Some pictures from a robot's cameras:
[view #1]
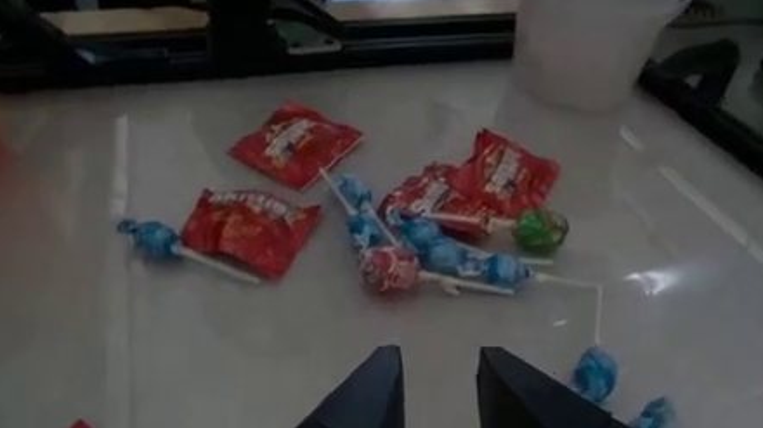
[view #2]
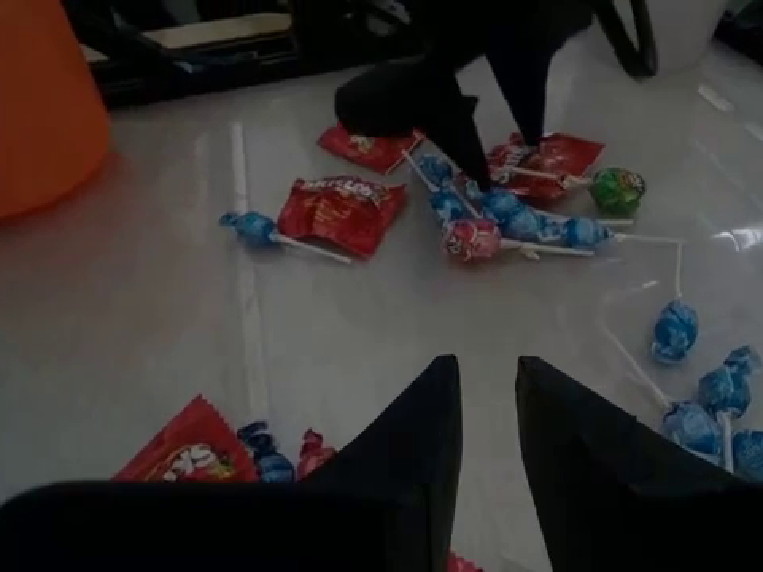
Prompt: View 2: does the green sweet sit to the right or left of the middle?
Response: right

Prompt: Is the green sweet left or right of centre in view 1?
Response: right

